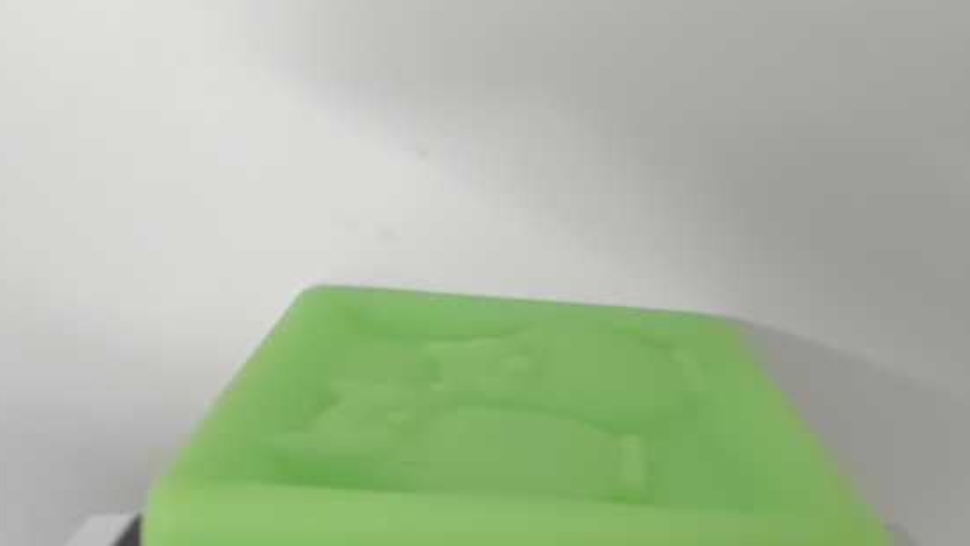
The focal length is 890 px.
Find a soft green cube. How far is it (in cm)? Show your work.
Location: (451, 509)
Opposite edges: (148, 508), (863, 508)
Span in pixels = 863 − 148 = 715 px
Actual span ≈ 6.1 cm
Distance from the camera = focal length × actual span ÷ span in pixels = 890 × 6.1 ÷ 715 = 7.6 cm
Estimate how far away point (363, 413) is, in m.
0.09
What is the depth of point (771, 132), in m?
0.11
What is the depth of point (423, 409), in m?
0.09
